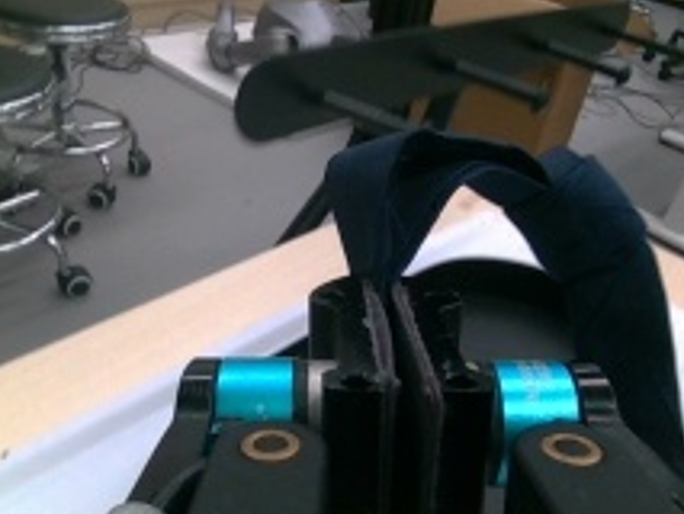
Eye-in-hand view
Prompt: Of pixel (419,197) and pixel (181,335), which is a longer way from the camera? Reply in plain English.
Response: Pixel (181,335) is farther.

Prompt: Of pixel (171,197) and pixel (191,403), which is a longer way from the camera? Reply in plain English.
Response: Pixel (171,197) is farther.

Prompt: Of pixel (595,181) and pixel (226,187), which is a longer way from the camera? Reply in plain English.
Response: Pixel (226,187) is farther.

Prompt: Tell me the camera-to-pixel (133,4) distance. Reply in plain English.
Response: Roughly 2727 mm from the viewpoint.

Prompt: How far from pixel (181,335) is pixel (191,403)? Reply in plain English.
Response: The distance is about 329 mm.

